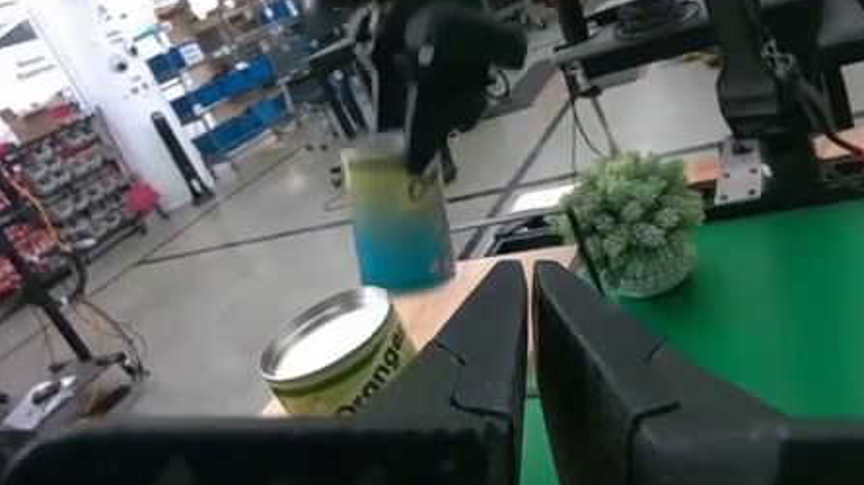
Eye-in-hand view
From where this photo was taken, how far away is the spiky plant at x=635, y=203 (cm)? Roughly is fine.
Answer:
59 cm, roughly.
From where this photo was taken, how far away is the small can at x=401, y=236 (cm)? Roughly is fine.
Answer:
42 cm, roughly.
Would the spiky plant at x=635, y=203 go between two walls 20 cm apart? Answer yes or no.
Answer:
Yes
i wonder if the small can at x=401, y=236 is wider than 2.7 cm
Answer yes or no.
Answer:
Yes
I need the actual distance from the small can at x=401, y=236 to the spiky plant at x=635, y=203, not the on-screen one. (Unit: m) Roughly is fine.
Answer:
About 0.26 m, straight-line.
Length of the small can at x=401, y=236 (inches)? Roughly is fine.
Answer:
I'd guess 4 in.
